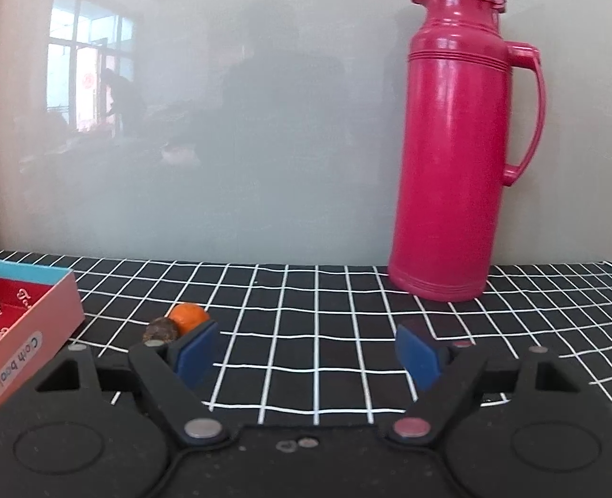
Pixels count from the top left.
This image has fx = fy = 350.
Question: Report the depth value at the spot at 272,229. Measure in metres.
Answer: 0.483

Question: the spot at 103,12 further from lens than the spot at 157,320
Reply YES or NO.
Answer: YES

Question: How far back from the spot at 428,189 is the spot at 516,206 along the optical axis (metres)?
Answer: 0.100

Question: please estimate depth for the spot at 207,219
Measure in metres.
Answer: 0.479

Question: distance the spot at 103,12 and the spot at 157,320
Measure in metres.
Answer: 0.453

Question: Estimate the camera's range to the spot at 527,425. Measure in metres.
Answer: 0.051

